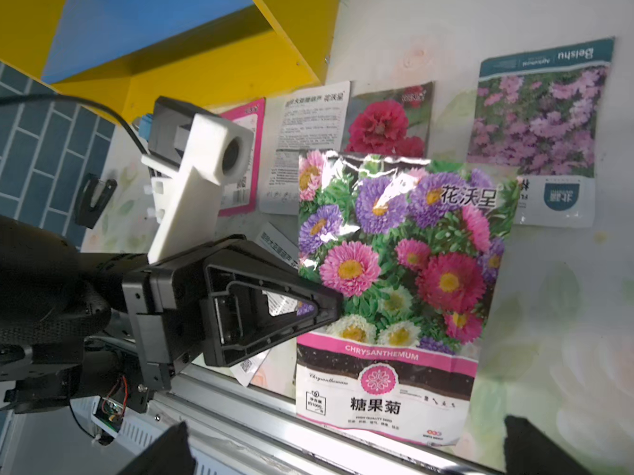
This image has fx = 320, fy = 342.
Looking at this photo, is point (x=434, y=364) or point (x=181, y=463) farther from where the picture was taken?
point (x=434, y=364)
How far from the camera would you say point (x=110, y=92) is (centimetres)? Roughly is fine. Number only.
70
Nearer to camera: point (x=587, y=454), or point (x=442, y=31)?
point (x=587, y=454)
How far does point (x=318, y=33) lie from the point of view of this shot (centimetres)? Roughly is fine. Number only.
44
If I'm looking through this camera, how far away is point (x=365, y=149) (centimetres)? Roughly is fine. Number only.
40
